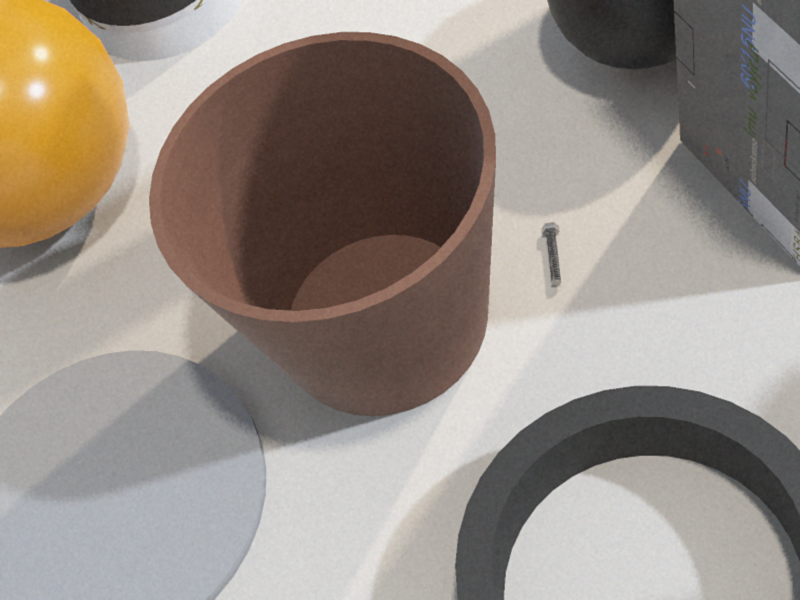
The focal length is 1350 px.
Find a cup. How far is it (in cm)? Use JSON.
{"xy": [338, 215], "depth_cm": 40.8}
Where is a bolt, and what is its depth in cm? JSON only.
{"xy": [552, 251], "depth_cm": 40.2}
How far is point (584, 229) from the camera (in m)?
0.408
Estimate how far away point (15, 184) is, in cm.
39.9
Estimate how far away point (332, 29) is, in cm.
47.2
